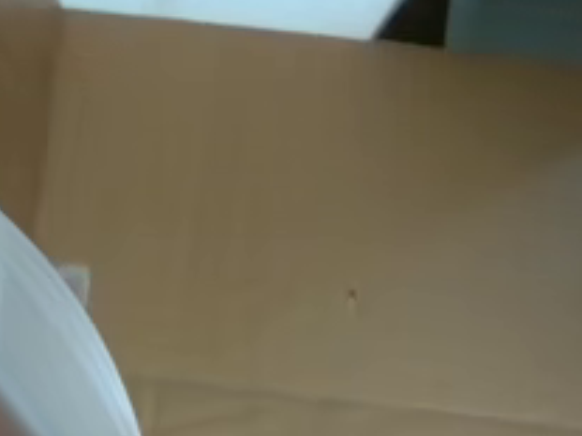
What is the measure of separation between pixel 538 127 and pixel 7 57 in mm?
600

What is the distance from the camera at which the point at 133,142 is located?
1.041 meters

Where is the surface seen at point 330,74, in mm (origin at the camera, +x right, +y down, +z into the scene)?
(40, -163, 1066)

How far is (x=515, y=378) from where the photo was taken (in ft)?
3.486

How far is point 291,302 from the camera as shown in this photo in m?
1.048

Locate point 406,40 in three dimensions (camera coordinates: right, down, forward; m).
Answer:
(0.125, -0.200, 1.074)

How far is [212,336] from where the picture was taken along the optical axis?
103.8 centimetres

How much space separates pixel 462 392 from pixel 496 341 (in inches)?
2.67

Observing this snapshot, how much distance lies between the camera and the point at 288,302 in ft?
3.436

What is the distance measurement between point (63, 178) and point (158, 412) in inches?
11.38

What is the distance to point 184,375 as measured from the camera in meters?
1.032

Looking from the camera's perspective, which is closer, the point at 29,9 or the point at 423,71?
the point at 29,9

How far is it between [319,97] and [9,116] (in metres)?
0.377

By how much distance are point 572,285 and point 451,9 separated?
0.337m

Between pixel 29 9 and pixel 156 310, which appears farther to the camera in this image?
pixel 156 310

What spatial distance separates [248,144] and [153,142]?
0.358 ft

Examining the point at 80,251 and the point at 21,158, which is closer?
the point at 21,158

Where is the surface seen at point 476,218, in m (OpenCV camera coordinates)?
(0.201, 0.001, 1.068)

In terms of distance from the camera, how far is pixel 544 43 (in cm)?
108.7

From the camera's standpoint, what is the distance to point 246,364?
104.0cm

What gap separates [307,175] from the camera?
105.7 cm
